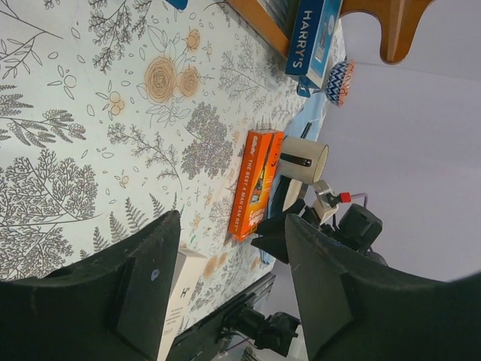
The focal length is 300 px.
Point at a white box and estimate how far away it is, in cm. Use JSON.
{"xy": [191, 262], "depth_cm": 34.6}
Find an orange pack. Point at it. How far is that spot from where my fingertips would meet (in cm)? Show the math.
Where the fingertips would meet: pixel (231, 218), depth ≈ 14.9 cm
Orange pack: pixel (264, 143), depth ≈ 46.4 cm
Forward = object depth - fingertip depth = 46.4 - 14.9 = 31.5 cm
Right of the fingertips ≈ 4.9 cm
Down from the fingertips ≈ -8.1 cm
Straight-line distance = sqrt(forward^2 + right^2 + down^2) = sqrt(31.5^2 + 4.9^2 + (-8.1)^2) = 32.9 cm
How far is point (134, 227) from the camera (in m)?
0.288
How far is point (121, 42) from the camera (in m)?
0.212
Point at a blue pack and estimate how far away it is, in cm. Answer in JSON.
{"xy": [318, 15], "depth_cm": 39.1}
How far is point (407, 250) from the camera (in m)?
0.845
